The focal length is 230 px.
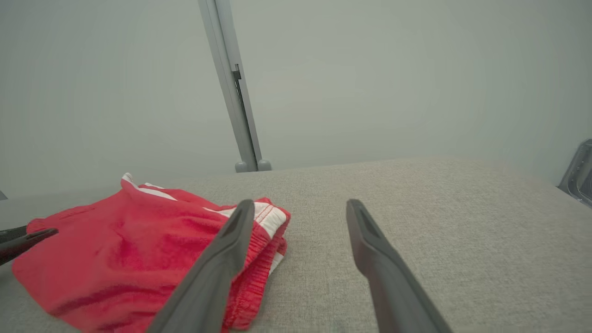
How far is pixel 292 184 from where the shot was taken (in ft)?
1.048

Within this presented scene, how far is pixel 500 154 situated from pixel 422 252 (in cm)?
69.2

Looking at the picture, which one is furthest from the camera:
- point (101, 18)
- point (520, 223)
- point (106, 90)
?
point (106, 90)

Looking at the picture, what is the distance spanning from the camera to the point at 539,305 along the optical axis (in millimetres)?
146

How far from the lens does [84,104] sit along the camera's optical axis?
623 millimetres

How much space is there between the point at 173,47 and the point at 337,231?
0.607m

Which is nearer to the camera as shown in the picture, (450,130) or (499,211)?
(499,211)

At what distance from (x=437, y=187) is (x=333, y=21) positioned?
0.446 m

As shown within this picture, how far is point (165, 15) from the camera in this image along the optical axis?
51.1 cm

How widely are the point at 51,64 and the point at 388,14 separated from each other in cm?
85.8

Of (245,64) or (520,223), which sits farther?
(245,64)

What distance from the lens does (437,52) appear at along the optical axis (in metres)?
0.526

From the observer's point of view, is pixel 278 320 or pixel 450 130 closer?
pixel 278 320

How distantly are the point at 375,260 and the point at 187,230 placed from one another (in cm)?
15.2

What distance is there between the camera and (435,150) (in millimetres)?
660

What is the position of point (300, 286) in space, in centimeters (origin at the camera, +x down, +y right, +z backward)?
(7.8, 0.3, -17.4)

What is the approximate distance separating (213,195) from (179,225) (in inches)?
5.26

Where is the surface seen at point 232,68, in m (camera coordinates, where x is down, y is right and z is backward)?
(-0.295, -0.159, -0.571)

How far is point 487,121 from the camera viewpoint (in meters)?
0.607

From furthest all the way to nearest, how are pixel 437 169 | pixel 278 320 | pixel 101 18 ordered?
pixel 101 18 → pixel 437 169 → pixel 278 320

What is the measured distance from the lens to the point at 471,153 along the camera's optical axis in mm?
656

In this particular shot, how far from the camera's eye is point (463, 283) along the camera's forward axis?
0.165 meters

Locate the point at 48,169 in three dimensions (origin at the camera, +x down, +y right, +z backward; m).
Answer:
(-0.054, -0.840, -0.737)
